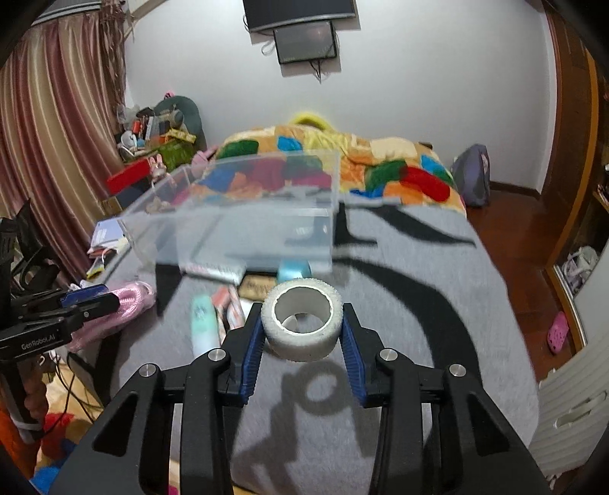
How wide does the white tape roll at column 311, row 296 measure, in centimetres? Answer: 3.7 cm.
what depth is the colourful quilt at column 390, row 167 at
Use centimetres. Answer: 67.0 cm.
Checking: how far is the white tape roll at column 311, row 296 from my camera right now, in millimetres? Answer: 121 mm.
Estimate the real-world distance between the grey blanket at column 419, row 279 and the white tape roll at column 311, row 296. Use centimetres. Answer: 13.3 cm.
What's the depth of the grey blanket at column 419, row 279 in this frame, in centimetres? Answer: 20.0 cm.
